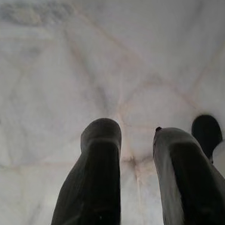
How far from the spot at pixel (54, 41) is the pale tiled floor at (42, 54)? (in cm)
5.5
How far is the spot at pixel (201, 59) from me, looking through this camera? (in cm)
63.8
How much larger is the depth of the spot at pixel (28, 121) than that of the spot at pixel (116, 130)? (in cm)
66.9
